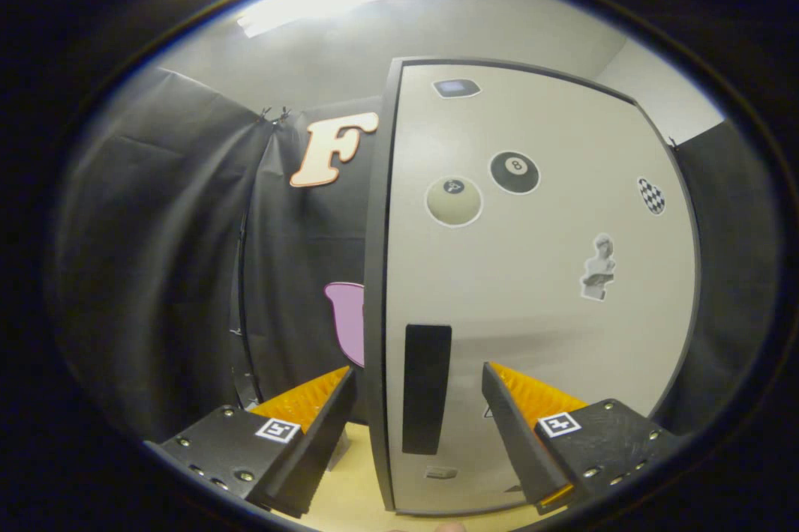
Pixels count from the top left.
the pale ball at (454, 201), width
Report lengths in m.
about 0.044m

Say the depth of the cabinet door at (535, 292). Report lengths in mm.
about 177mm

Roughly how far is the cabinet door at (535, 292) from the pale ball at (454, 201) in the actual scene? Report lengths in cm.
about 10.4cm

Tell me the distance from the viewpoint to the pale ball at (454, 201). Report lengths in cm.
about 18.6cm

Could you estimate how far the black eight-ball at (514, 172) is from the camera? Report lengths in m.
about 0.181m

